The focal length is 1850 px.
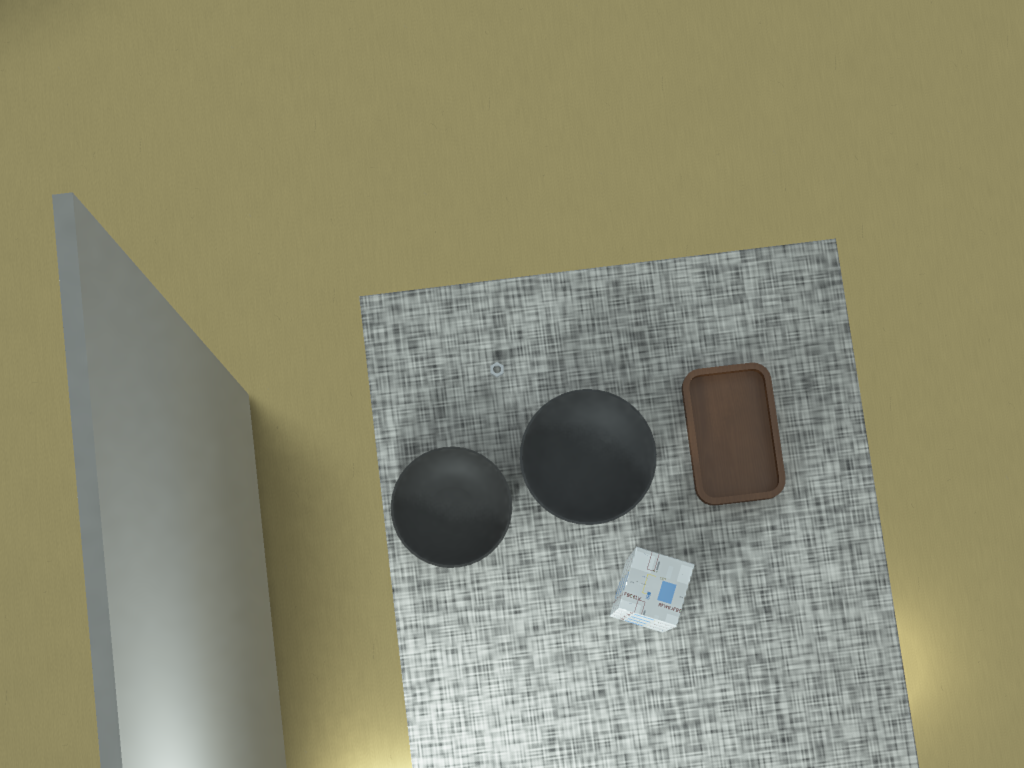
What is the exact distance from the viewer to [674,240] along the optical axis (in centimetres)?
302.8

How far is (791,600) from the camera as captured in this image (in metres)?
2.279

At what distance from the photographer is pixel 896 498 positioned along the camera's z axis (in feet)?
9.699

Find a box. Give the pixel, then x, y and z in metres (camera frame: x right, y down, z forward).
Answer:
(652, 590), at (0.158, 0.232, 2.081)

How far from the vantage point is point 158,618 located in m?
1.969

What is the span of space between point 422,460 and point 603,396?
236mm

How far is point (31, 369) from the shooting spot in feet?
9.819

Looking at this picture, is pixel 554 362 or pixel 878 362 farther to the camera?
pixel 878 362

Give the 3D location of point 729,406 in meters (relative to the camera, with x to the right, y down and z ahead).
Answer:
(0.272, 0.028, 2.316)

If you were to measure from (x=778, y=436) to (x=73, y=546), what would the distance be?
1.232 meters

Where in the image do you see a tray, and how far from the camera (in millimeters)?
[733,434], 2310 millimeters

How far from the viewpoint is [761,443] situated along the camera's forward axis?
2308 millimetres

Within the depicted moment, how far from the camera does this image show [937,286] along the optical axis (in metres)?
3.014

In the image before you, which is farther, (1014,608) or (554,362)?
(1014,608)

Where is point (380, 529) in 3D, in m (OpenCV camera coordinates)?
(-0.210, 0.232, 2.949)

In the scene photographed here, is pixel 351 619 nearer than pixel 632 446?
No

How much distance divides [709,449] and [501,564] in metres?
0.296

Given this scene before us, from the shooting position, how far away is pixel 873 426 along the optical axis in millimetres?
2976

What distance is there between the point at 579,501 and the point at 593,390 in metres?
0.140
